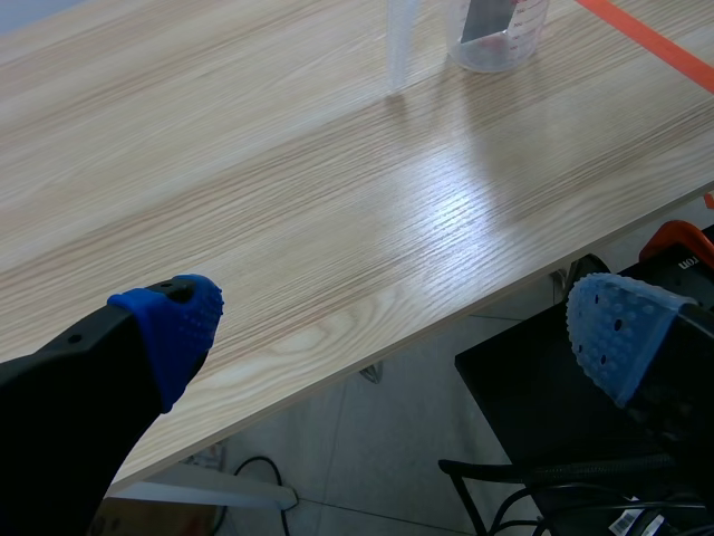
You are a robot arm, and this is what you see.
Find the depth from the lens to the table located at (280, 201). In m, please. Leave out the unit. 0.337
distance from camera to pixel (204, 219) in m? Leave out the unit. 0.341
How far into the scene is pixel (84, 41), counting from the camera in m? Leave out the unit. 0.503
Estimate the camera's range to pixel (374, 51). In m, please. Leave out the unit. 0.405
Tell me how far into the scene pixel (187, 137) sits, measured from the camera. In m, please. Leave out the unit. 0.391
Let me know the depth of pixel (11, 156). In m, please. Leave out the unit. 0.420
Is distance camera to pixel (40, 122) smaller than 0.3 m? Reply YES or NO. NO
